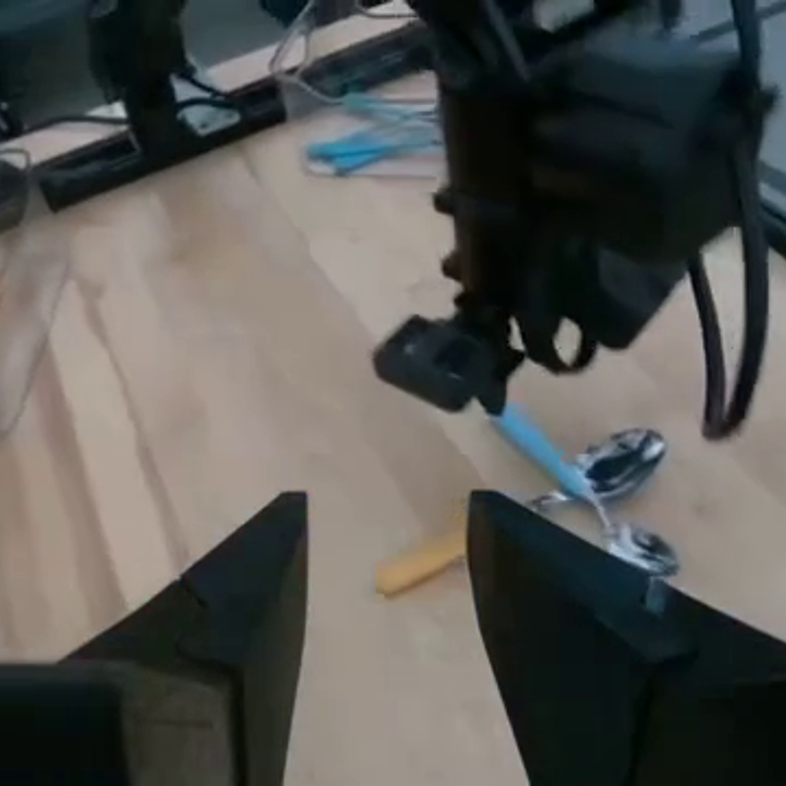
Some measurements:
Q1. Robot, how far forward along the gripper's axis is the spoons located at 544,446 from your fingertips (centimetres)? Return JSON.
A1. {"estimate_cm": 31.8}

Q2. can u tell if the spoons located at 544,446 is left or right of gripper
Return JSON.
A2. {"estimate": "right"}

